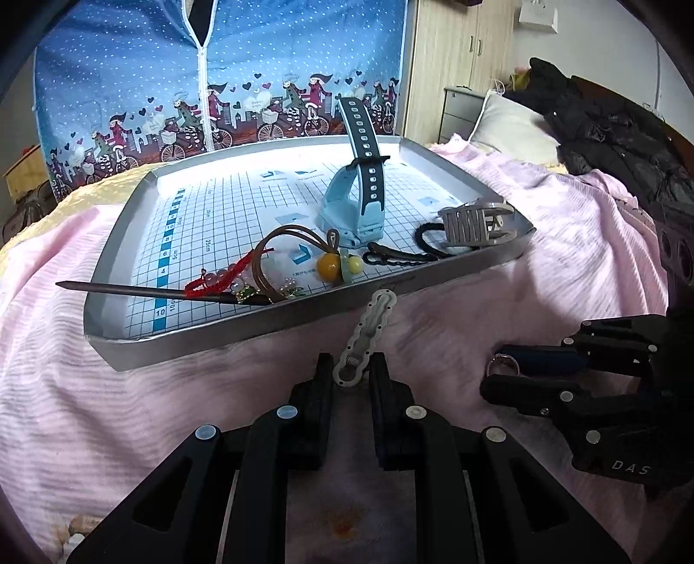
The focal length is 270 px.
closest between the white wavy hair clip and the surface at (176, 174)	The white wavy hair clip
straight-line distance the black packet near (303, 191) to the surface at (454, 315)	Can't see any black packet
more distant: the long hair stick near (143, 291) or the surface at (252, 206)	The surface at (252, 206)
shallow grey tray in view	Yes
